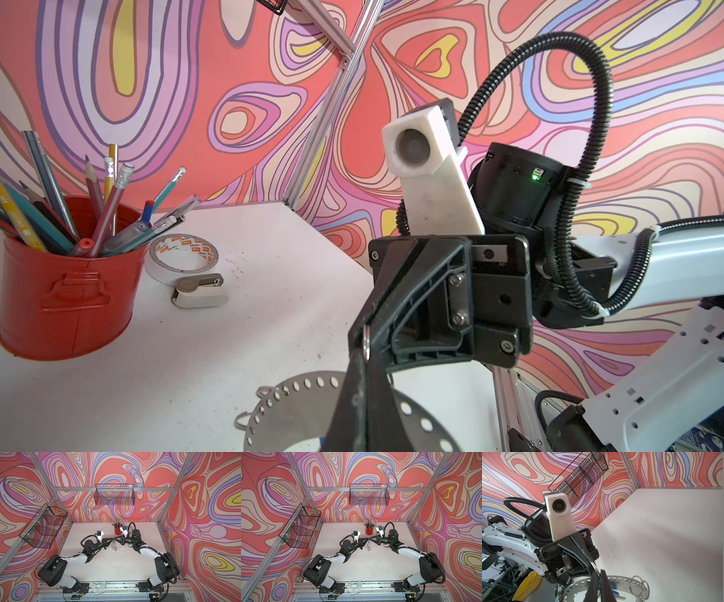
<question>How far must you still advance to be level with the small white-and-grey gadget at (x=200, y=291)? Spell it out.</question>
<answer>Two hundred thirteen millimetres.</answer>
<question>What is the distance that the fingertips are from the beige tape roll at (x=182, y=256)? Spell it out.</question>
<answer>Four hundred thirty-six millimetres.</answer>
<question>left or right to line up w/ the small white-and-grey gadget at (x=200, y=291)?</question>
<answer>Left.</answer>
